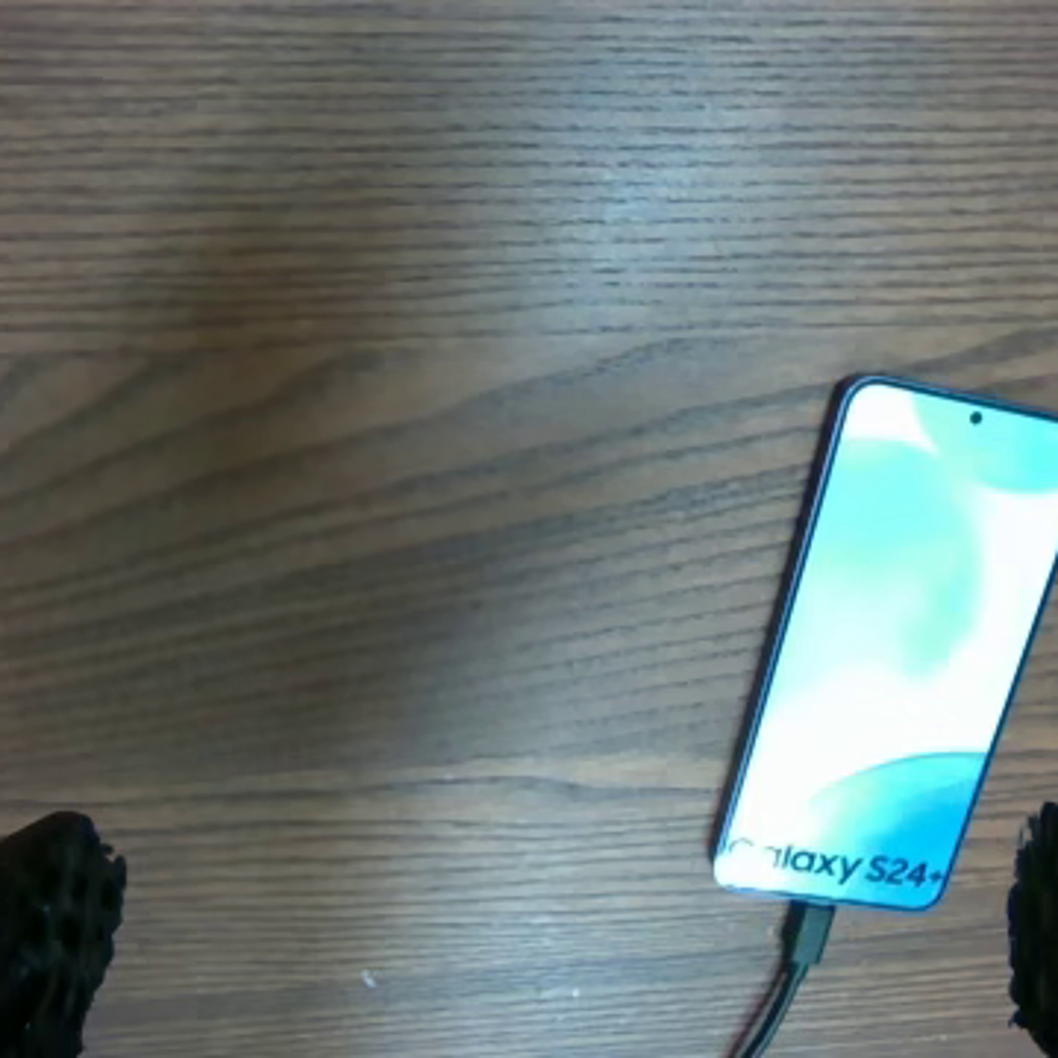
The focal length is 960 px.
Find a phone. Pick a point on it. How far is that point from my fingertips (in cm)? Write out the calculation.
Where the fingertips would meet: pixel (566, 868), depth ~ 9.5 cm
Phone: pixel (947, 468), depth ~ 26.1 cm
Forward = object depth - fingertip depth = 26.1 - 9.5 = 16.6 cm
Right of the fingertips ~ 10.3 cm
Down from the fingertips ~ -5.1 cm
Distance = sqrt(forward**2 + right**2 + down**2) = sqrt(16.6**2 + 10.3**2 + (-5.1)**2) = 20.2 cm
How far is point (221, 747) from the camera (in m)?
0.272
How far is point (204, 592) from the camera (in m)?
0.259
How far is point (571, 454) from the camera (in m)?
0.259
